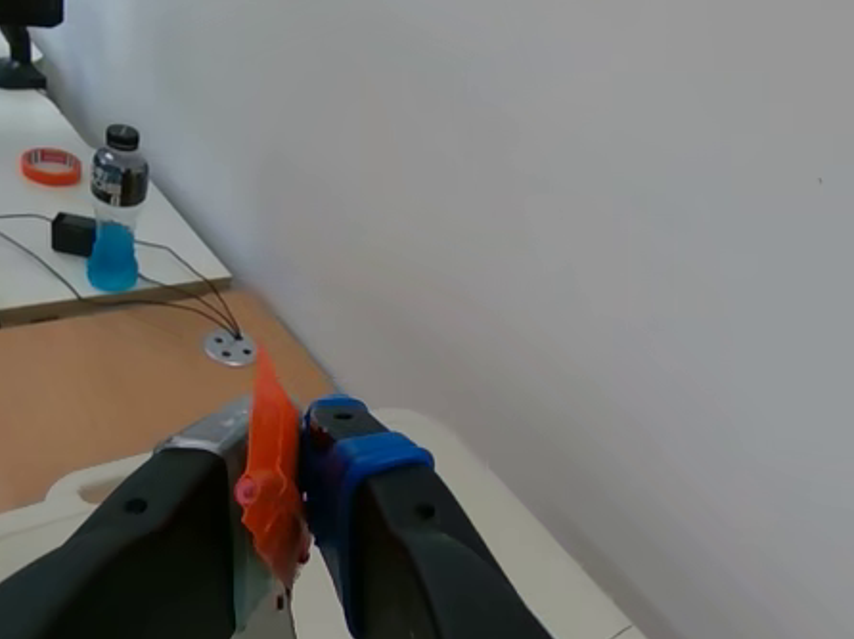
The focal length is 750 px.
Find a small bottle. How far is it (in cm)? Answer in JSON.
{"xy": [119, 169], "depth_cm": 91.6}
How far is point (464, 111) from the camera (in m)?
0.741
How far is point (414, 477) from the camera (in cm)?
10.0
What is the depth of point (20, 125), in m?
1.288
